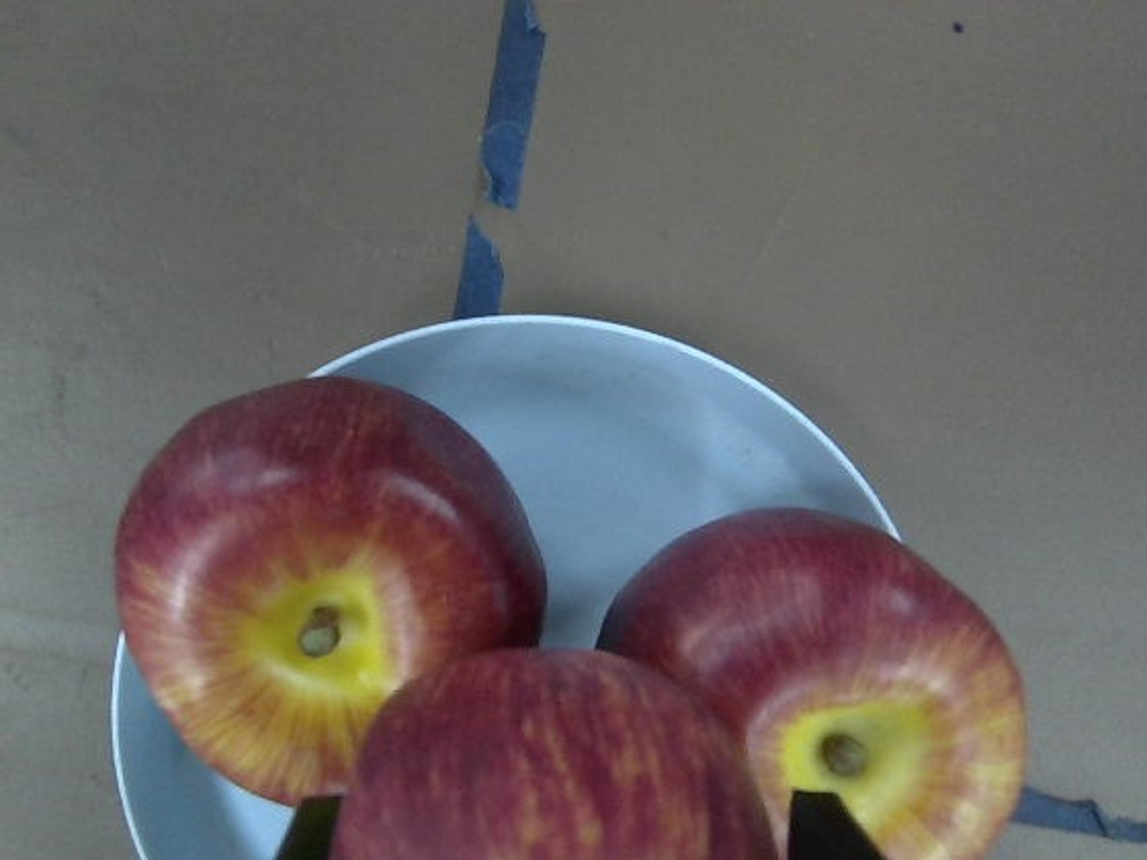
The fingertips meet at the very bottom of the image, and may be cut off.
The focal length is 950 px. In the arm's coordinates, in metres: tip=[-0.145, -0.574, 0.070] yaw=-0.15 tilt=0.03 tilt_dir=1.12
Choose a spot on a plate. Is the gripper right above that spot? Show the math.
Plate: at (629, 439)
Spot straight below the gripper: (545, 711)
Error right in the image ≈ 0.020 m
Error up in the image ≈ 0.066 m
Image right, in the arm's axes = (cos(yaw), sin(yaw)) = (cos(-0.15), sin(-0.15)) = (0.989, -0.149)
Image up, in the arm's axes = (-sin(yaw), cos(yaw)) = (0.149, 0.989)
Move = error right × image right + error up × image up = 0.020 × (0.989, -0.149) + 0.066 × (0.149, 0.989) = (0.030, 0.062) m
New position = tip + move = (-0.145, -0.574) + (0.030, 0.062) = (-0.115, -0.512) m
Distance to move = √(0.030² + 0.062²) = 0.069 m
Lined up (within 0.02 m)? 0.069 ≥ 0.02, so no
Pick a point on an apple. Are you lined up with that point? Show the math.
Apple: at (324, 541)
Spot straight below the gripper: (545, 711)
Error right in the image ≈ -0.037 m
Error up in the image ≈ 0.052 m
Image right, in the arm's axes = (cos(yaw), sin(yaw)) = (cos(-0.15), sin(-0.15)) = (0.989, -0.149)
Image up, in the arm's axes = (-sin(yaw), cos(yaw)) = (0.149, 0.989)
Move = error right × image right + error up × image up = -0.037 × (0.989, -0.149) + 0.052 × (0.149, 0.989) = (-0.029, 0.057) m
New position = tip + move = (-0.145, -0.574) + (-0.029, 0.057) = (-0.174, -0.517) m
Distance to move = √((-0.029)² + 0.057²) = 0.064 m
Lined up (within 0.02 m)? 0.064 ≥ 0.02, so no
